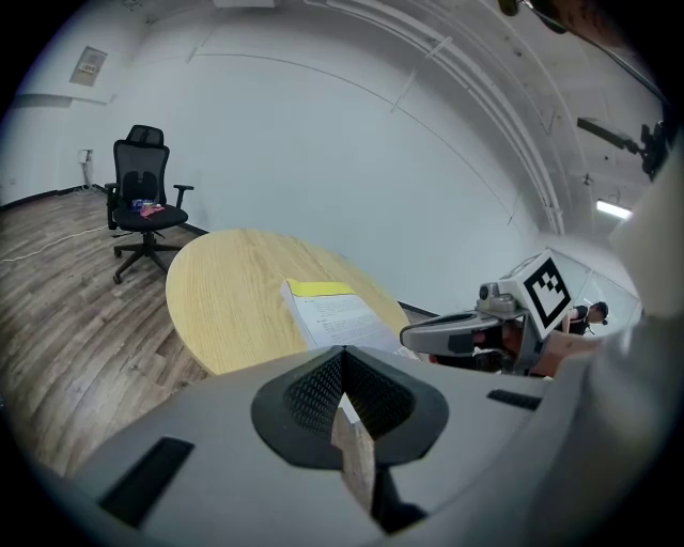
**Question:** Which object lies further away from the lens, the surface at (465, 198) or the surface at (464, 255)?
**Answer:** The surface at (464, 255)

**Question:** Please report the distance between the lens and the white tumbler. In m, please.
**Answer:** I don't see the white tumbler anywhere in the frame.

